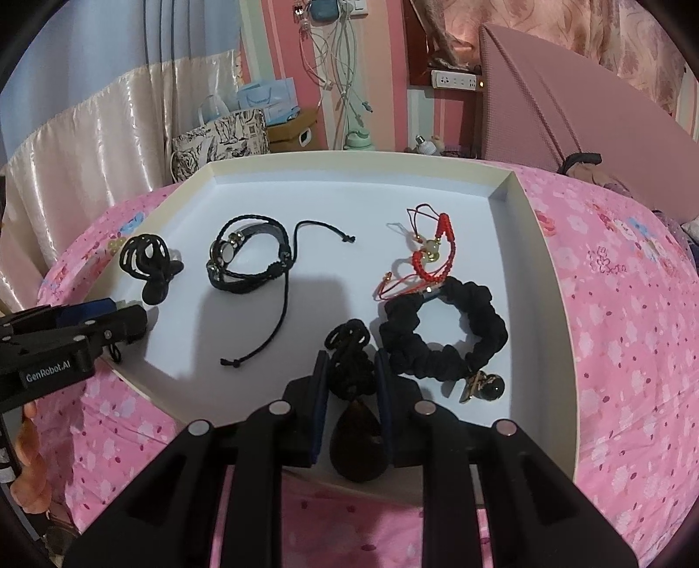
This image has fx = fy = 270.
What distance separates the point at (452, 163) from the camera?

~20.6 cm

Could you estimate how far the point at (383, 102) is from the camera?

~73.2 cm

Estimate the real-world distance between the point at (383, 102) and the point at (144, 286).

~87.1 cm

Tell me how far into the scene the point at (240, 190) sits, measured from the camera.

~26.6 cm

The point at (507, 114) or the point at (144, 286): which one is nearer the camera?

The point at (144, 286)

